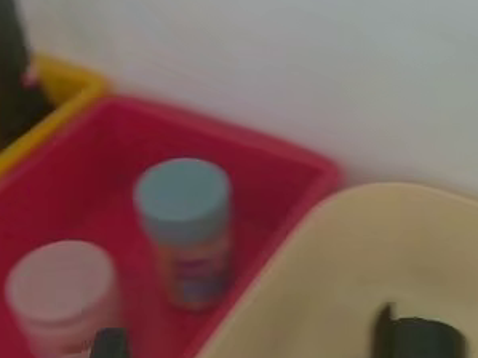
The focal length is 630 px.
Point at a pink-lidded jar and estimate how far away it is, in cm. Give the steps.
Pixel: (63, 296)
Edge pixels: (25, 335), (118, 288)
Size in the image = sqrt((118 - 25)**2 + (335 - 288)**2) = 104 px
Physical size ~ 4.8 cm
Depth = focal length * physical size / size in the image = 630 * 4.8 / 104 = 29.1 cm
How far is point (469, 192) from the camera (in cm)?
34.9
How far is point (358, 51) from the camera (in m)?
0.338
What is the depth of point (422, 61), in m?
0.319
